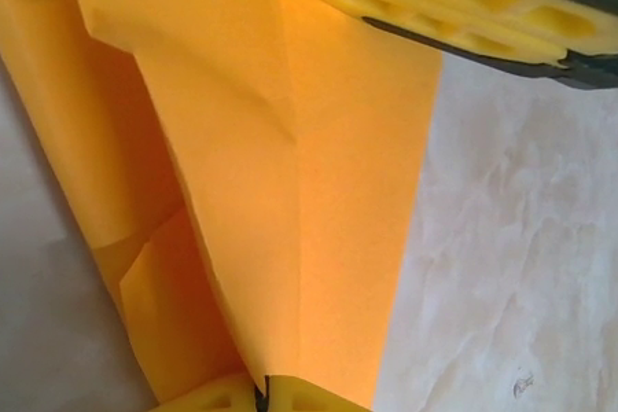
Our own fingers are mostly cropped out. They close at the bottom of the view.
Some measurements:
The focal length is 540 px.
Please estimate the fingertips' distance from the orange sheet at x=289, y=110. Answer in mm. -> 53 mm in a straight line.
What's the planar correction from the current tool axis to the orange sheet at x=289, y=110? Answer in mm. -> You'd move 5 mm right and 44 mm up.
